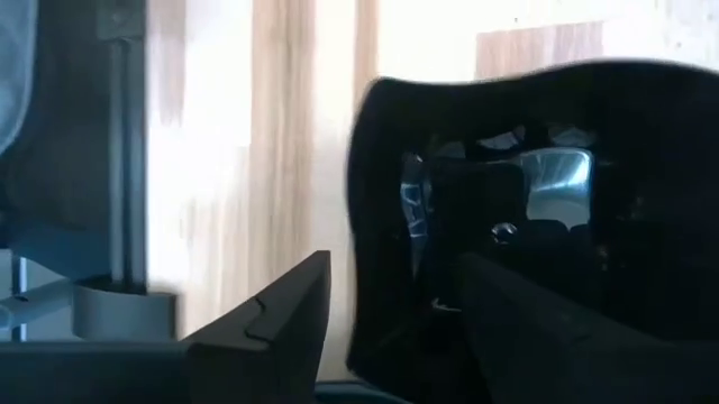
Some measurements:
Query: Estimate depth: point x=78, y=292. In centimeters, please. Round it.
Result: 16 cm from the camera.
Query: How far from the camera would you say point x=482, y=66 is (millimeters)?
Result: It's about 114 mm away.
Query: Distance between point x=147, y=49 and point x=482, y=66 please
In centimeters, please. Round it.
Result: Around 14 cm.
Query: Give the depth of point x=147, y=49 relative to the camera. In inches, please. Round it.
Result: 6 in from the camera.
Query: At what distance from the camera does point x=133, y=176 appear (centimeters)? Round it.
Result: It's roughly 16 cm from the lens.
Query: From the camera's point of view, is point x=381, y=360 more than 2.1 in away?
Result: yes
